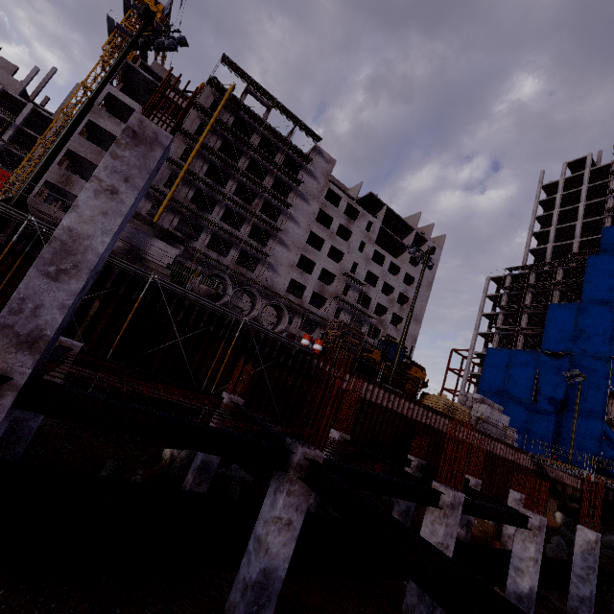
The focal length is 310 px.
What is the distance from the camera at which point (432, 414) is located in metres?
22.0

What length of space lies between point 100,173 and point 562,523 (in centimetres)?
4242

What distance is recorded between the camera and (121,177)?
4621mm

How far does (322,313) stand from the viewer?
4600cm

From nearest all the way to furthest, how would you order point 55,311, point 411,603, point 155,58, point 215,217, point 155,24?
point 55,311
point 411,603
point 215,217
point 155,24
point 155,58

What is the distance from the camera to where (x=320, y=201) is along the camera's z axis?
46719 millimetres

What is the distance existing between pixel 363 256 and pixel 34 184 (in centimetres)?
4359

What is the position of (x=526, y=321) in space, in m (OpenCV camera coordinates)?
(37.38, 2.54, 52.34)

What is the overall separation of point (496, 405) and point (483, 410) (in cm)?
291

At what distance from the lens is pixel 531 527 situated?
10.4 m

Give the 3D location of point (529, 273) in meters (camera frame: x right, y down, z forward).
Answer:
(40.49, -6.03, 55.97)

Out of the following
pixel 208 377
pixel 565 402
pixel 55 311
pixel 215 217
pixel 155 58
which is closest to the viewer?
pixel 55 311

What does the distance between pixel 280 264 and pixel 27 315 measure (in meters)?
39.3

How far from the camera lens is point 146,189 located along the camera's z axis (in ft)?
16.9

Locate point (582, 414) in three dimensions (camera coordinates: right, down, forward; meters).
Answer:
(35.60, 13.93, 39.62)

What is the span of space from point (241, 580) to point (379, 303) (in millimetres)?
48762

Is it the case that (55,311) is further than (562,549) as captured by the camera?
No

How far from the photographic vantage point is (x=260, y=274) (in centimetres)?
4125

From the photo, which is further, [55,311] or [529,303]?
[529,303]

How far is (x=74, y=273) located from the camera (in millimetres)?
4281

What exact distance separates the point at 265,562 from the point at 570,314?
56864 millimetres

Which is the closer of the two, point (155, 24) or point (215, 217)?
point (215, 217)

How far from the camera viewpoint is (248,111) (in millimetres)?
40312
